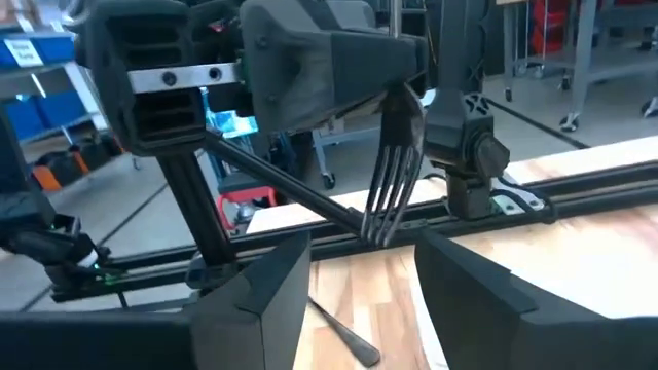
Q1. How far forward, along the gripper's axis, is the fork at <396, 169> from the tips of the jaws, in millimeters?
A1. About 70 millimeters, forward only.

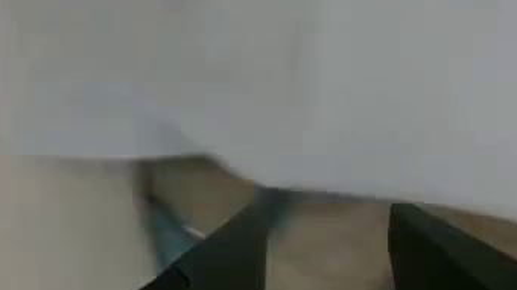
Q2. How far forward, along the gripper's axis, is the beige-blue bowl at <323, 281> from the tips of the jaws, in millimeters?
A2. About 65 millimeters, forward only.

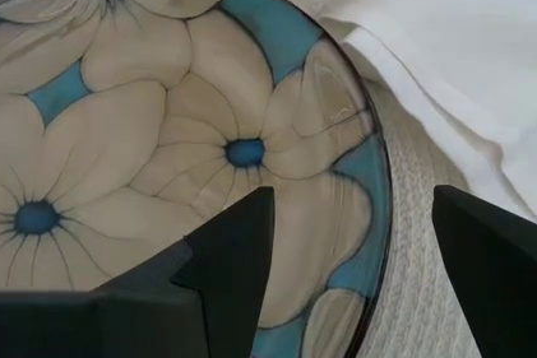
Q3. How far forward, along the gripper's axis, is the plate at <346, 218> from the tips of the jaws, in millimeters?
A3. About 25 millimeters, forward only.

